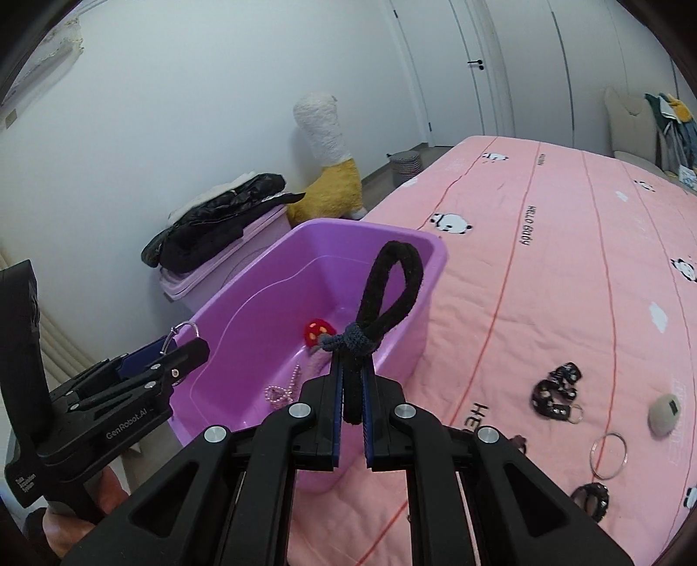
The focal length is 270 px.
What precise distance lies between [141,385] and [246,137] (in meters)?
1.744

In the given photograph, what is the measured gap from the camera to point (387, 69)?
1.974 metres

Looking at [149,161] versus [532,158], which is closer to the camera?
[532,158]

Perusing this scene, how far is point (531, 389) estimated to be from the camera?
313 millimetres

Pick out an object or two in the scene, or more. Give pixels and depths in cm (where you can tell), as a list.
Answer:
- bedspread (566, 283): 40.9 cm
- purple plastic bin (418, 244)
- dark bracelet (590, 501)
- black bow clip (556, 388): 28.6 cm
- pink bead string (283, 392)
- black hair tie (392, 283)

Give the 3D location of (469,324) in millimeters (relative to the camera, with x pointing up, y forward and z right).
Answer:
(-47, 426, 205)

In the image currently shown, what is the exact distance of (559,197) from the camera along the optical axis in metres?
0.607

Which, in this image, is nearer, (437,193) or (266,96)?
(437,193)

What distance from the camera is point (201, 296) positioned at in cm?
100.9

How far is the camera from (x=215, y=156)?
1294 millimetres

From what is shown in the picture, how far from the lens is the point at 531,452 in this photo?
0.251m

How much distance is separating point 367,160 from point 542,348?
7.683ft

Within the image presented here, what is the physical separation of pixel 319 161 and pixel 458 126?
1.853m

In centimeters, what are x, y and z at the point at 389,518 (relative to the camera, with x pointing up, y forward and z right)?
(-27.8, 24.9, 5.0)

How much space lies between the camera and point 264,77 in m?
1.268

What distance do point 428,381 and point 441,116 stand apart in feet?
10.042

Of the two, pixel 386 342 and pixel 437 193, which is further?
pixel 437 193

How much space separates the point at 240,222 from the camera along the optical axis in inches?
41.77
